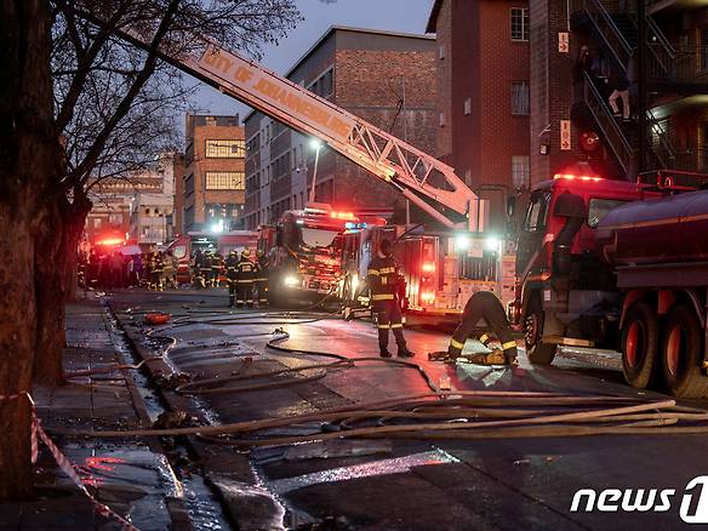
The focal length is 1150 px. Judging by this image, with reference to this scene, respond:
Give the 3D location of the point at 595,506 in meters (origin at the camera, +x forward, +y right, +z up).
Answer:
(7.07, 1.49, -1.48)

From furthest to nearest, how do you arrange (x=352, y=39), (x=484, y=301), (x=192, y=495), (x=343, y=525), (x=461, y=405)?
(x=352, y=39)
(x=484, y=301)
(x=461, y=405)
(x=192, y=495)
(x=343, y=525)

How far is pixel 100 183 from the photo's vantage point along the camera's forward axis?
39.0m

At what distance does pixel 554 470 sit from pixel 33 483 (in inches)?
141

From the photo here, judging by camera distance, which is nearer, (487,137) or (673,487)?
(673,487)

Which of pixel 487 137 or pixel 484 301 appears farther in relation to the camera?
pixel 487 137

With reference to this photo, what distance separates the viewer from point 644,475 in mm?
7895

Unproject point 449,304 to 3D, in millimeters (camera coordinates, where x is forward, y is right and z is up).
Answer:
(25031, 2077, -860)

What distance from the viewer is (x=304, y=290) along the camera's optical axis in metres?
35.4

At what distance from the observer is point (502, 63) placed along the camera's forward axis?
4026 cm

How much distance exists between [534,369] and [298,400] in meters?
4.95

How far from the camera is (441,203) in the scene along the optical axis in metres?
28.5

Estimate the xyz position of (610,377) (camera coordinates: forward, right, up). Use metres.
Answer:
(15.64, 3.49, -1.53)

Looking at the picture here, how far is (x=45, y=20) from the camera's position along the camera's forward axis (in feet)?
22.8

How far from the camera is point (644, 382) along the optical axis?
44.9ft

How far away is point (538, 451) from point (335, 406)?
132 inches

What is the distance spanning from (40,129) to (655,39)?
27.8 metres

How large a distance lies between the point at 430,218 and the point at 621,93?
682cm

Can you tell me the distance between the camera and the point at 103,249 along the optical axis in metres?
60.4

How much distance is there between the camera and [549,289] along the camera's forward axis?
1670 centimetres

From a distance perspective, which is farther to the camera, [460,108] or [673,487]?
[460,108]

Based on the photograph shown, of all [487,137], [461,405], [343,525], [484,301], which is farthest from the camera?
[487,137]

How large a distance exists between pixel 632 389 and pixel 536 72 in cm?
2467
